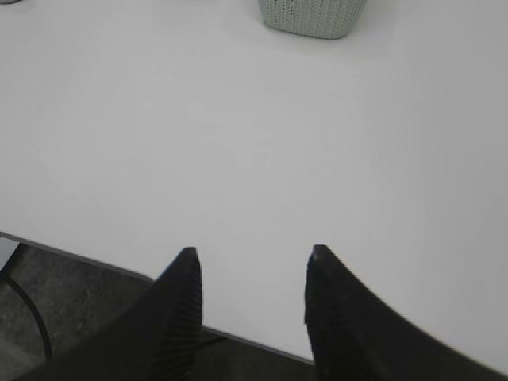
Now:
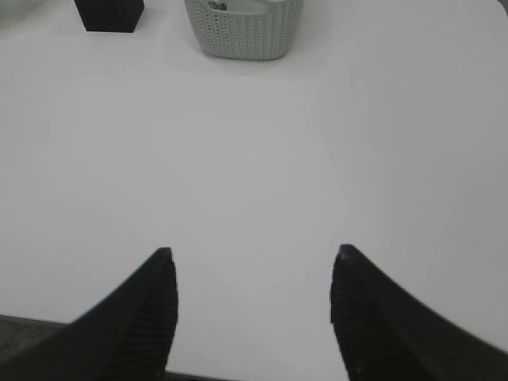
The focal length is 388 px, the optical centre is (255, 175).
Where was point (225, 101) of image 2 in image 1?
[281, 76]
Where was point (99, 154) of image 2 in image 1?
[154, 111]
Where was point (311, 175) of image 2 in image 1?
[359, 159]
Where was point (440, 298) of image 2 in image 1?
[476, 299]
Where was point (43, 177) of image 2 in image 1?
[100, 126]
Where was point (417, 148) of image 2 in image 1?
[472, 147]
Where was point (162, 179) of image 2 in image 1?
[211, 144]
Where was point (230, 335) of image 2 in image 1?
[262, 300]
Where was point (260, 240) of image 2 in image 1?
[301, 215]
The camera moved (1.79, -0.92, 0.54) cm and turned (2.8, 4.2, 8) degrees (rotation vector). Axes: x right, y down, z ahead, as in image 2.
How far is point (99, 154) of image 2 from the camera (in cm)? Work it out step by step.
In image 1: (154, 111)
Lens distortion: small
Without the rotation = (154, 111) rotated by (-2.8, -4.2, -8) degrees = (117, 146)
Parallax in x = 117 - 99 = 18 px
Pixels from centre = 117 - 255 = -138 px
Depth = (focal length * move right - pixels from centre * move ahead) / parallax = (388 * 1.79 - (-138) * 0.54) / 18 = (694.52 - (-74.52)) / 18 = 769.04 / 18 = 42.7 cm
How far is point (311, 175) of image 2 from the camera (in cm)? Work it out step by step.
In image 1: (359, 159)
Lens distortion: small
Without the rotation = (359, 159) rotated by (-2.8, -4.2, -8) degrees = (327, 166)
Parallax in x = 327 - 311 = 16 px
Pixels from centre = 327 - 255 = 72 px
Depth = (focal length * move right - pixels from centre * move ahead) / parallax = (388 * 1.79 - 72 * 0.54) / 16 = (694.52 - 38.88) / 16 = 655.64 / 16 = 41.0 cm
